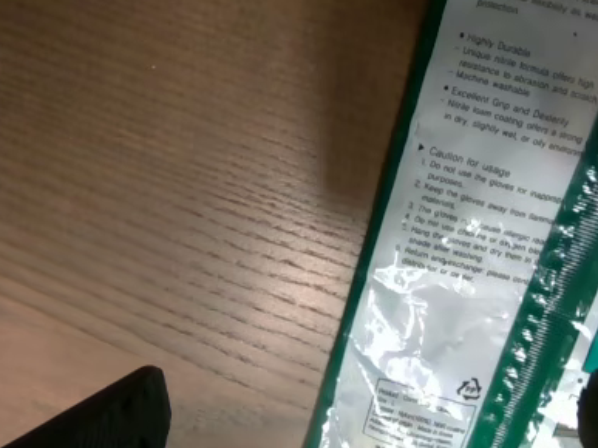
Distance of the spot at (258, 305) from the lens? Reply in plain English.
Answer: Maybe 7.2 in.
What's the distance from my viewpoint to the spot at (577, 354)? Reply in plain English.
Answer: Somewhere near 5.8 in.
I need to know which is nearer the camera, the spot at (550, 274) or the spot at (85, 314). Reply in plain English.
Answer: The spot at (550, 274) is nearer the lens.
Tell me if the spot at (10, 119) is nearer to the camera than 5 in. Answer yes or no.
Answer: no
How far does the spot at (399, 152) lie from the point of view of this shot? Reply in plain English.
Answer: Close to 5.8 in.
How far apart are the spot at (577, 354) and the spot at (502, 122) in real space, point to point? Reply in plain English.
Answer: Just about 3.0 in.
